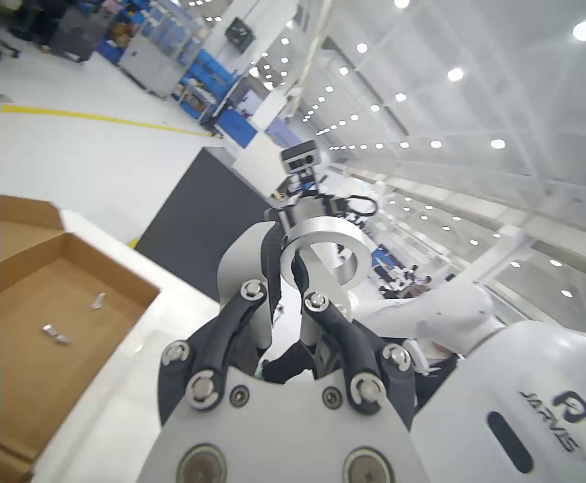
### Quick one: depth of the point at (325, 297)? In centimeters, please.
9.2 centimeters

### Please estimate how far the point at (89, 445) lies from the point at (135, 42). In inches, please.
258.3 inches

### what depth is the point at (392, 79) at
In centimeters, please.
507.1 centimeters

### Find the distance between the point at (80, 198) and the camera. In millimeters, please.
1485 millimeters

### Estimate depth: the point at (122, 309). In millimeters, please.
442 millimeters

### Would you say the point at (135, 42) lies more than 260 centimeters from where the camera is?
yes

